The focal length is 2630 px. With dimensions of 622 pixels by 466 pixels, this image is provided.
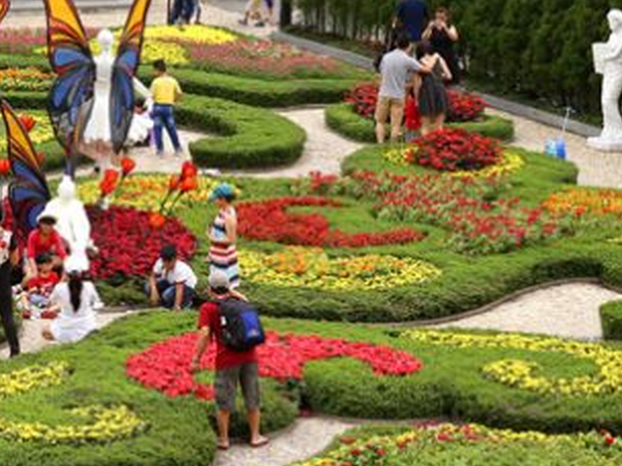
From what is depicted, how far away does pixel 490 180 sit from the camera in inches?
1350

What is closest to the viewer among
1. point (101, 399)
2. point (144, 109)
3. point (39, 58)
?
point (101, 399)

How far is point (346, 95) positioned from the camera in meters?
41.1

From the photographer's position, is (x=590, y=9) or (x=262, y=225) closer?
(x=262, y=225)

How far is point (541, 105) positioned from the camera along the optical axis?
41.7 m

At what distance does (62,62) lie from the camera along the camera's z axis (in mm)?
29390

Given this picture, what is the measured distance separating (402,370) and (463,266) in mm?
4733

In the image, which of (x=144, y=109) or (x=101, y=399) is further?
(x=144, y=109)

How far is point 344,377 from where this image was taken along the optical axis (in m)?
25.2

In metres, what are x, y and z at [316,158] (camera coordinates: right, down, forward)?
(0.07, -1.05, 36.93)

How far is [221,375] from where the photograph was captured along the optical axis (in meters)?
23.5

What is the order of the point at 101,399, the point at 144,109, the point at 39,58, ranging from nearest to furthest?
1. the point at 101,399
2. the point at 144,109
3. the point at 39,58

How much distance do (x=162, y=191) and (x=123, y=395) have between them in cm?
905

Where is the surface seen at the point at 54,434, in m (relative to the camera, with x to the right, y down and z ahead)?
(-2.25, 1.77, 23.03)

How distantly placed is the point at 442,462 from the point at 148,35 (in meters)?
23.0

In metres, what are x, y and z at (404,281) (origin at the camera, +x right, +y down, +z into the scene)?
(1.03, 0.53, 29.25)

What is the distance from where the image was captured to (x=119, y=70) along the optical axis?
101ft

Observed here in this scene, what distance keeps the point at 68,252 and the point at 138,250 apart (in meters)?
1.98

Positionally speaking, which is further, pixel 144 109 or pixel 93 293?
pixel 144 109

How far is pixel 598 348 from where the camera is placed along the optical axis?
2679cm

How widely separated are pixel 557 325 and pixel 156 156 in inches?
356

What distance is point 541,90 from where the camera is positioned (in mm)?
41870

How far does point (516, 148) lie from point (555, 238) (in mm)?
5814
